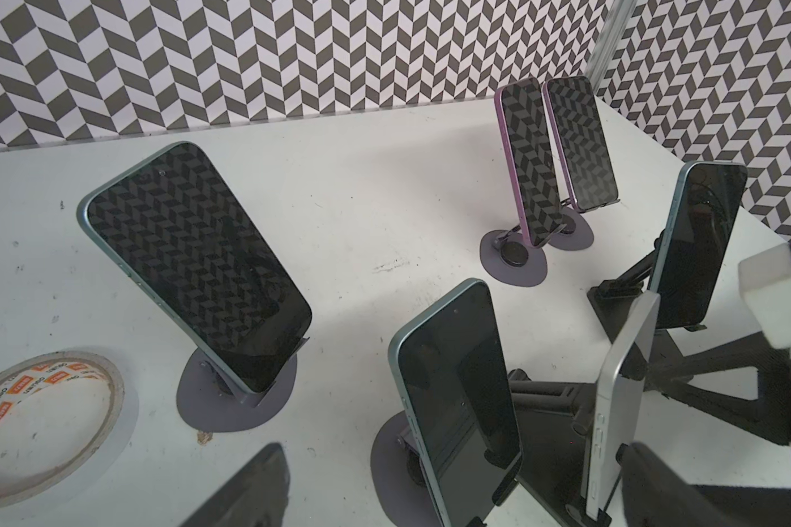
Q: Would a robot be mistaken if it reported that the phone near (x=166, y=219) appears left of the tape roll in the camera image?
A: Yes
Q: With y measured upward from the image's bottom edge, which of the tape roll or the phone comes first when sorting by y ascending?
A: The tape roll
Q: If the picture were mirrored vertically, on which side of the tape roll would the phone show up, right or left?
A: Right
